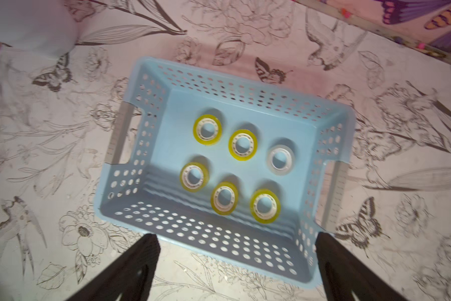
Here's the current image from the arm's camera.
quick check: the yellow tape roll at (193, 187) left or right of the tool tip
Tell me briefly. The answer is left.
Ignoring left-right and up-down, how far ahead of the fingers along the gripper's pointing direction is the yellow tape roll at (193, 187)? Tell me briefly. Around 6.4 in to go.
